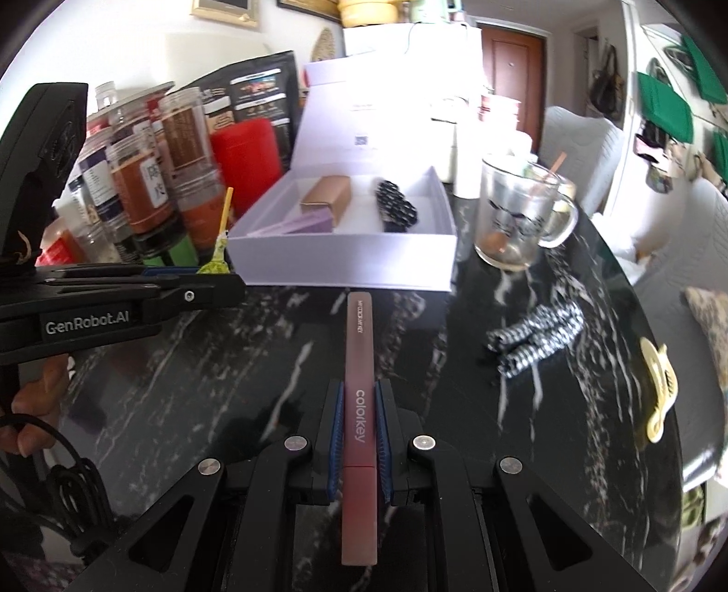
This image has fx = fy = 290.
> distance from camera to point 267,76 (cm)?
Approx. 36.4 centimeters.
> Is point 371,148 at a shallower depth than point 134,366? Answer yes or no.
No.
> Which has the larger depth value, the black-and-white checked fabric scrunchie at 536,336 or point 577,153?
Point 577,153.
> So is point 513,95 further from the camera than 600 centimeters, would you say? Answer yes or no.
No.
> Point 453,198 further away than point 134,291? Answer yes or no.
Yes.
